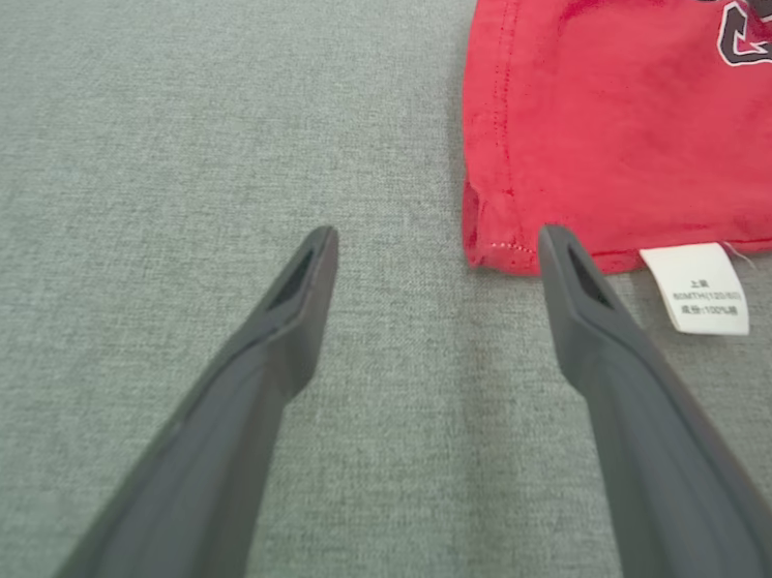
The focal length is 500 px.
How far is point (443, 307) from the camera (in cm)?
14.5
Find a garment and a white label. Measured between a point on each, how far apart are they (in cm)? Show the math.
Garment: at (743, 93), depth ≈ 23.0 cm
White label: at (692, 266), depth ≈ 14.9 cm
Offset in the image plane ≈ 10.1 cm
Depth offset = 23.0 − 14.9 = 8.1 cm
Distance = √(offset in the image plane² + depth offset²) = √(10.1² + 8.1²) = 12.9 cm
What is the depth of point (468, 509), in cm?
11.6
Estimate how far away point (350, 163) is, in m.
0.177
